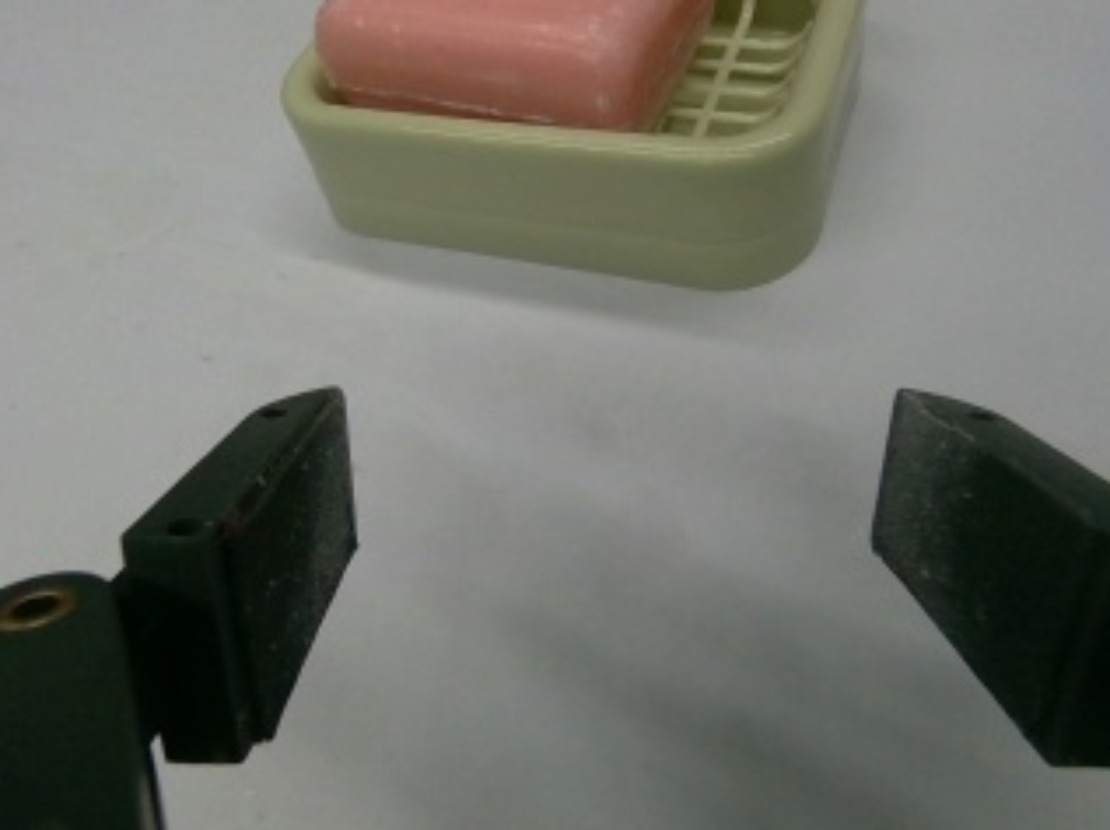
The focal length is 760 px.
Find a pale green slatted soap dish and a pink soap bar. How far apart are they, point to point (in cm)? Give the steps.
Pale green slatted soap dish: pixel (684, 204), depth ≈ 14.5 cm
Pink soap bar: pixel (565, 57), depth ≈ 14.3 cm
Offset in the image plane ≈ 3.6 cm
Depth offset = 14.5 − 14.3 = 0.2 cm
Straight-line distance = √(offset in the image plane² + depth offset²) = √(3.6² + 0.2²) = 3.6 cm
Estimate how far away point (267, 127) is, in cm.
22.4
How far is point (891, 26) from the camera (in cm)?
19.6
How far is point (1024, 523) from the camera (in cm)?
7.5
